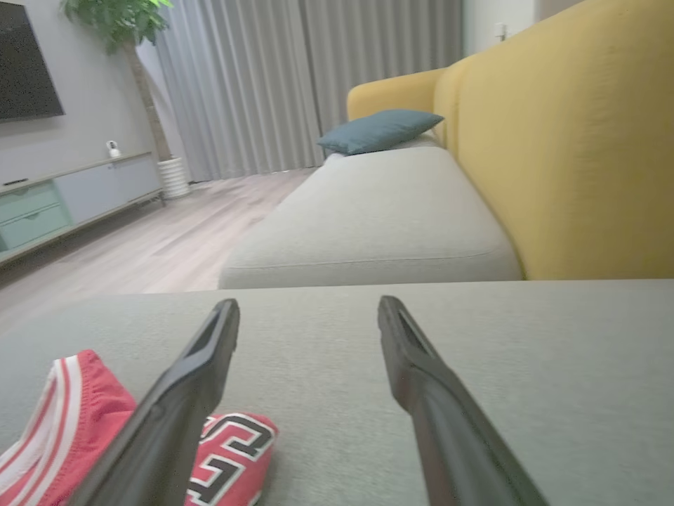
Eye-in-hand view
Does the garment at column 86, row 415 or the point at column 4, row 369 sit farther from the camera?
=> point at column 4, row 369
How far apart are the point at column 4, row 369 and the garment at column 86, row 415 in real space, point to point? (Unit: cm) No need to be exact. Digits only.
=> 27
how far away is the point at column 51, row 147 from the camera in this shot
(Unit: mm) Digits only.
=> 2376
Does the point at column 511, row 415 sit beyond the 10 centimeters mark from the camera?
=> Yes
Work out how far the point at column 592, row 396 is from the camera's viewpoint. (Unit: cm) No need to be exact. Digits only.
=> 24
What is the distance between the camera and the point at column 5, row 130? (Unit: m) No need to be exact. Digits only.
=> 2.07
